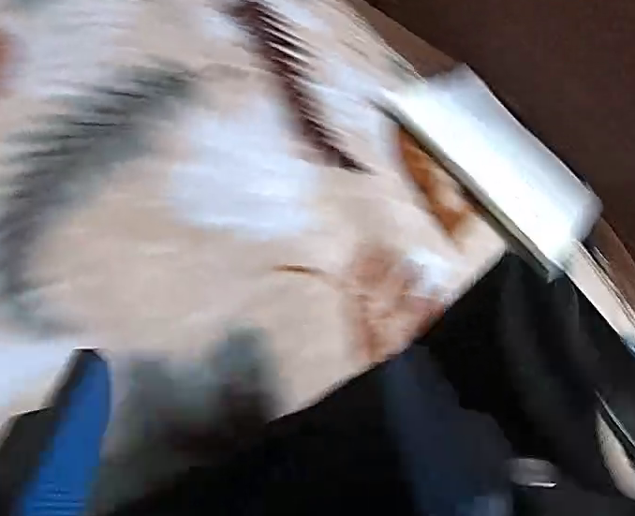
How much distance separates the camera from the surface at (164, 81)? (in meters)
0.361 meters
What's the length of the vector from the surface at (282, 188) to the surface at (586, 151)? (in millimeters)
365 millimeters
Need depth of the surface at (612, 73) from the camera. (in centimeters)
50.0 centimeters
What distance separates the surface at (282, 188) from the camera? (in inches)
13.8 inches
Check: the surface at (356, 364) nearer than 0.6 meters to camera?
Yep
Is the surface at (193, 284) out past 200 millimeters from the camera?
Yep
